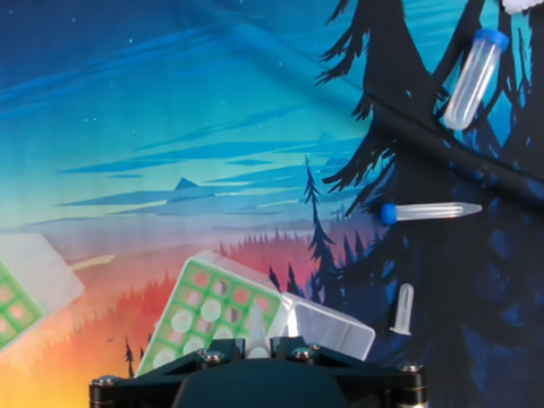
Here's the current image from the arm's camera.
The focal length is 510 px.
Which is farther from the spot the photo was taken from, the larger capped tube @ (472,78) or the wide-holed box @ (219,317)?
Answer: My answer is the larger capped tube.
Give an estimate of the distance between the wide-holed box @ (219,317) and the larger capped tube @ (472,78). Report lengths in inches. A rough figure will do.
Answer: Straight line: 14 inches.
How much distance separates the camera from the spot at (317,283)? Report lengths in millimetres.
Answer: Depth: 555 millimetres.
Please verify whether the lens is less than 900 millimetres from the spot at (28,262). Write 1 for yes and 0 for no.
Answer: 1
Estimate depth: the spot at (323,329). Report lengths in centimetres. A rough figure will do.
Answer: Looks like 49 centimetres.
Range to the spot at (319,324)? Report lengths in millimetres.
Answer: The camera is 490 millimetres from the spot at (319,324).
